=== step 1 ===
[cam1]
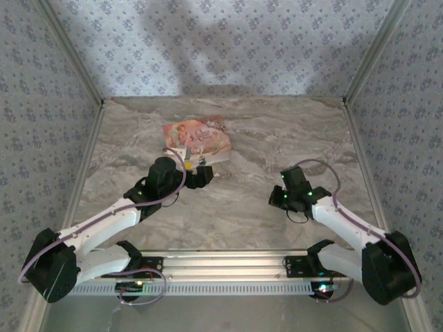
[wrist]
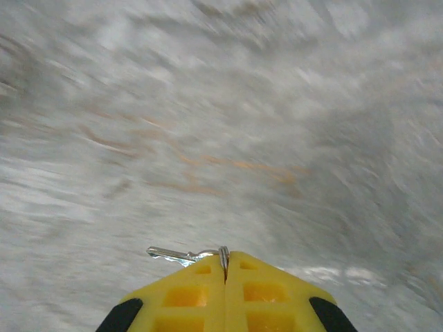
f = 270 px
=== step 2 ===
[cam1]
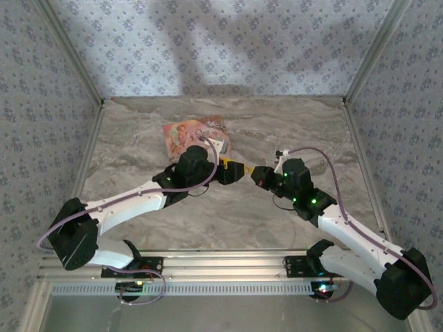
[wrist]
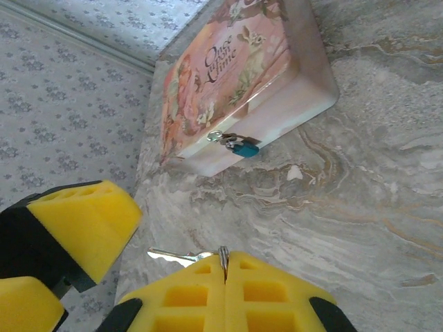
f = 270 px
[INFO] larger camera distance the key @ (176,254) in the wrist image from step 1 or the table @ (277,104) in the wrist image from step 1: key
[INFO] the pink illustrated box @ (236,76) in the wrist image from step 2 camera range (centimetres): 29.1
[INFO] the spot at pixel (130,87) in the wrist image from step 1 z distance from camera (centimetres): 15.5
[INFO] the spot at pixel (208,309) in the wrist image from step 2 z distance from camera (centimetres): 6.0
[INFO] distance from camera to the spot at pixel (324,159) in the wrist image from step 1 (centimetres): 11.7
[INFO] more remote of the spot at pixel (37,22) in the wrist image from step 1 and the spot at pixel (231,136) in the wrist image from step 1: spot at pixel (37,22) in the wrist image from step 1
